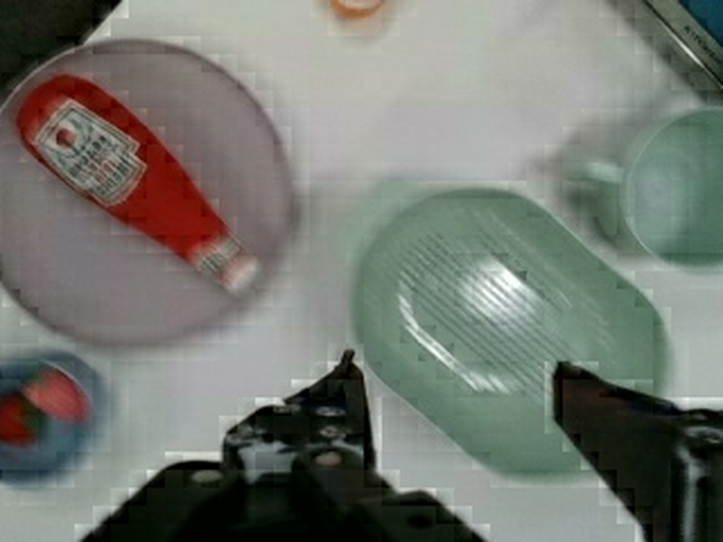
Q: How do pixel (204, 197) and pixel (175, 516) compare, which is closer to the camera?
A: Pixel (175, 516).
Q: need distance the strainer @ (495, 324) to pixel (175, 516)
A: About 19.4 inches.
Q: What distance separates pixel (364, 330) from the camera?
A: About 22.1 inches.
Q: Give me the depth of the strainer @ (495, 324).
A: About 22.3 inches.
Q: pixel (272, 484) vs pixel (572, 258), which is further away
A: Pixel (572, 258).
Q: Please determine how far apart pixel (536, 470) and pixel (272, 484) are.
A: About 19.1 inches.
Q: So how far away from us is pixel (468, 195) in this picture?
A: About 22.1 inches.
